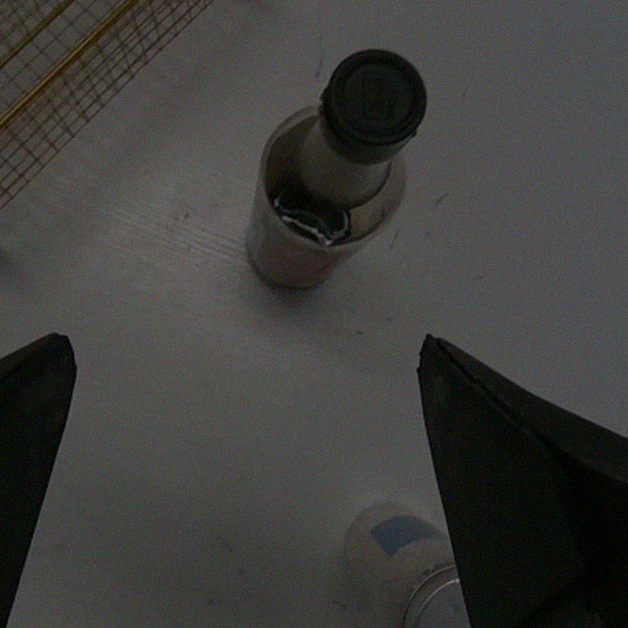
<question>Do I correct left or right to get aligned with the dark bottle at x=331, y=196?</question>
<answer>Right.</answer>
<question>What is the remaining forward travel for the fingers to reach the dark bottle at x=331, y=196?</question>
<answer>Approximately 0.099 m.</answer>
